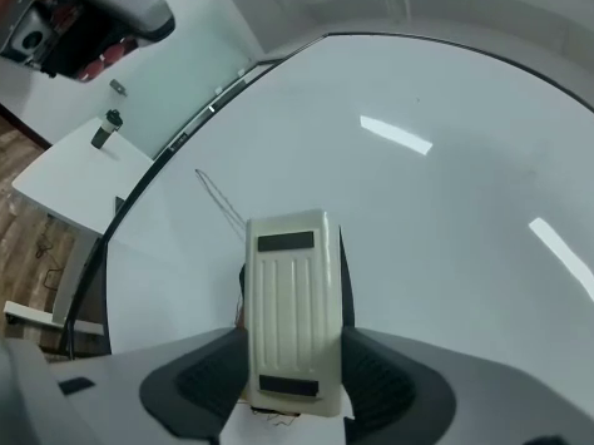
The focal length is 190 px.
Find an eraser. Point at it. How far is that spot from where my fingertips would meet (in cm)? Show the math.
Where the fingertips would meet: at (281, 327), depth ~ 10.7 cm
Eraser: at (292, 296), depth ~ 9.2 cm
Ahead = object depth - fingertip depth = 9.2 - 10.7 = -1.5 cm
Right of the fingertips ~ 0.7 cm
Down from the fingertips ~ -2.4 cm
Distance = sqrt(ahead**2 + right**2 + down**2) = sqrt((-1.5)**2 + 0.7**2 + (-2.4)**2) = 2.9 cm
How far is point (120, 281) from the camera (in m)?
0.299
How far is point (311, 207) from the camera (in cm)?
18.0
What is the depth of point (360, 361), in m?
0.069
